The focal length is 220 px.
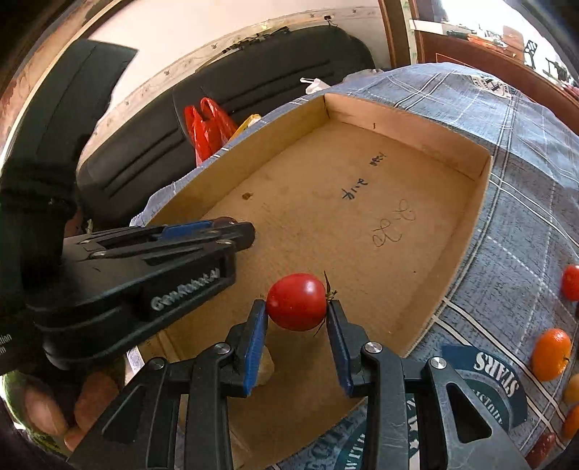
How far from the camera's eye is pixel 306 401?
0.108 meters

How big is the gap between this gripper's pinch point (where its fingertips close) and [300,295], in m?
0.026

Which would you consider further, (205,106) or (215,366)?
(205,106)

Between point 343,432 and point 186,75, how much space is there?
1.436 meters

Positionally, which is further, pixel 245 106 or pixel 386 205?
pixel 245 106

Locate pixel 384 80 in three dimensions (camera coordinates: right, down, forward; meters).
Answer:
(0.151, -0.285, 0.275)

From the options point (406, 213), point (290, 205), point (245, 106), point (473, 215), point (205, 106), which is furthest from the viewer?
point (245, 106)

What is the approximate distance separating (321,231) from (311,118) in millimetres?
159

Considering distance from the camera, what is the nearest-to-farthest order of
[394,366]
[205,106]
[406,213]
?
[394,366], [406,213], [205,106]

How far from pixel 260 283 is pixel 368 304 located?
0.076 m

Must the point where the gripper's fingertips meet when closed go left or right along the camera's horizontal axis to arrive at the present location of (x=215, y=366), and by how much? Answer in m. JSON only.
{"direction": "left", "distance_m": 0.029}

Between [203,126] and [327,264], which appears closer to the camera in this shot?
[327,264]

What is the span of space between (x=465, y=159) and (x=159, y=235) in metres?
0.257

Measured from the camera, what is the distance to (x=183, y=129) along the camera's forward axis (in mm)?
852

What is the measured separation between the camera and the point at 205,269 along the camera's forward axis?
0.075 metres

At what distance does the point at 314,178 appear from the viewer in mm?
197

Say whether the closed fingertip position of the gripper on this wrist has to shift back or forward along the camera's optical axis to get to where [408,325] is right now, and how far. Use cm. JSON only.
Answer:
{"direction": "back", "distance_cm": 2.7}

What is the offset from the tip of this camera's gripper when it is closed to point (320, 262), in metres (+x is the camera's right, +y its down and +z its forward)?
(0.016, -0.027, 0.023)

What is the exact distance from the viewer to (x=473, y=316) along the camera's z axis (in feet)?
0.344

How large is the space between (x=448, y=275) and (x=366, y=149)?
0.522 ft

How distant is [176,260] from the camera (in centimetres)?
6.5

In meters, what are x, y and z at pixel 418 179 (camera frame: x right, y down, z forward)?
(0.109, -0.061, 0.169)

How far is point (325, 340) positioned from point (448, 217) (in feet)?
0.427

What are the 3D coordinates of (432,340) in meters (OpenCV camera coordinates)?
(0.083, 0.056, 0.108)

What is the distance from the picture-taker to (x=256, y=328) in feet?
0.299

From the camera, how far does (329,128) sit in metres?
0.240

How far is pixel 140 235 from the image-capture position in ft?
0.389
